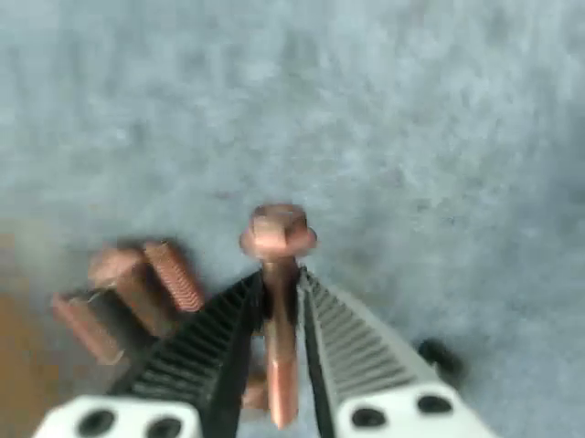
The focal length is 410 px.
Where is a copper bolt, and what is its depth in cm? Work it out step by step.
Pixel: (165, 257)
Endpoints: (161, 282), (187, 267)
Size in pixels = sqrt((187 - 161)^2 + (282 - 267)^2) = 30 px
Actual size ≈ 1.0 cm
Depth = focal length * actual size / size in pixels = 410 * 1.0 / 30 = 13.7 cm
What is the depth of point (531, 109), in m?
0.125
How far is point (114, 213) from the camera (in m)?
0.149
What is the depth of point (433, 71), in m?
0.124
